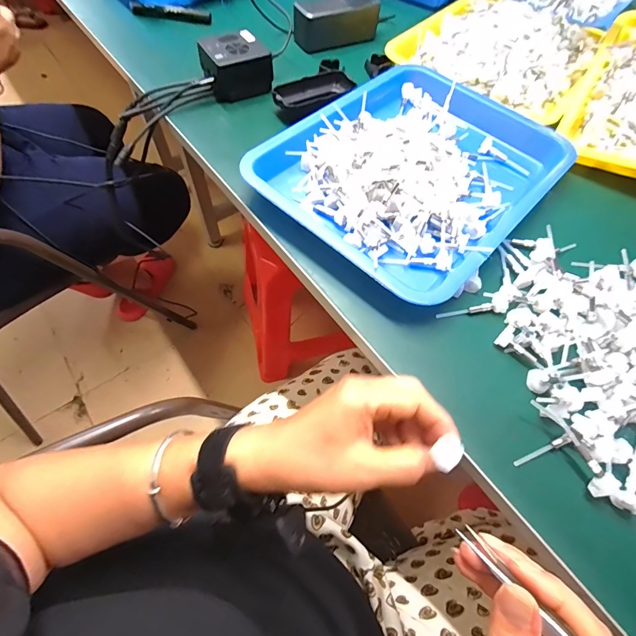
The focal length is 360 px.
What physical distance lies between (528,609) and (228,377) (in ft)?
3.247

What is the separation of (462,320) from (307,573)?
288mm

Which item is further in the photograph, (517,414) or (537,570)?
(517,414)

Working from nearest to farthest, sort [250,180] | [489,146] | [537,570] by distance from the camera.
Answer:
[537,570]
[250,180]
[489,146]

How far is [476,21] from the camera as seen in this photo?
0.538 m

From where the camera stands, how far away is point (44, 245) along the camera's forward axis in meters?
0.632

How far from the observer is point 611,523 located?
26.1 cm

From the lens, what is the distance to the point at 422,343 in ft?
1.075

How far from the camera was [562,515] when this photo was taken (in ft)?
0.862

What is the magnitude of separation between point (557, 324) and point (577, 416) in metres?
0.082

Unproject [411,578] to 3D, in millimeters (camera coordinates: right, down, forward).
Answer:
(117, 326, 452)

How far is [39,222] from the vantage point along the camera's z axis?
0.676 meters

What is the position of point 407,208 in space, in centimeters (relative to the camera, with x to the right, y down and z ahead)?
(9.1, -11.3, 37.0)

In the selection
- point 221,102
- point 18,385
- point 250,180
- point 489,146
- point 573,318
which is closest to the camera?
point 573,318

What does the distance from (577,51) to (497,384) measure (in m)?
0.562

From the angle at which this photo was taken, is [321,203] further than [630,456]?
Yes

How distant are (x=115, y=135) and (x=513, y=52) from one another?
569 mm

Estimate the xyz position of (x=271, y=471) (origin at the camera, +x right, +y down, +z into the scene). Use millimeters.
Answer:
(-29, 96, 226)

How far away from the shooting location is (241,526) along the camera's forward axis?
36.1 cm

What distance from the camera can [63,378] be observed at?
1088mm

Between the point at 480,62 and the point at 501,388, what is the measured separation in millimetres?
464

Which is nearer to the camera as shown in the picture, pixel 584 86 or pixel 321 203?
pixel 321 203

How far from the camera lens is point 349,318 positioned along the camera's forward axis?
1.067 ft
